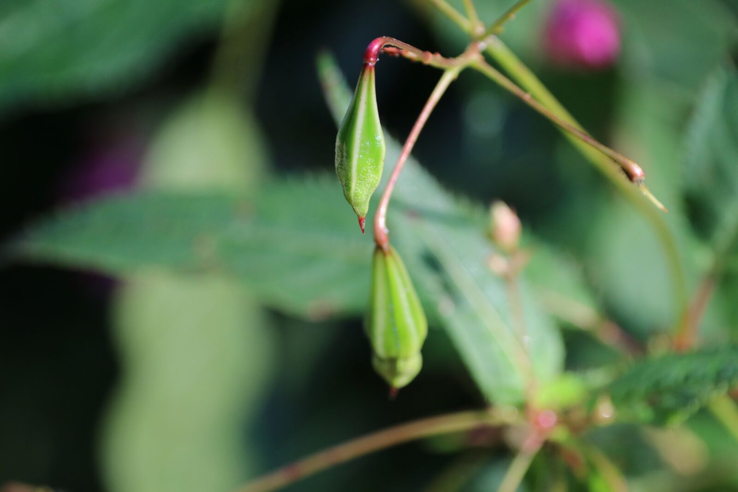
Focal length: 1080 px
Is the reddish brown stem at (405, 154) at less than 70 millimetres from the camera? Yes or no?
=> no
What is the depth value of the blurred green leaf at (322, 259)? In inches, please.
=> 8
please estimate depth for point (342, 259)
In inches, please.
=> 8
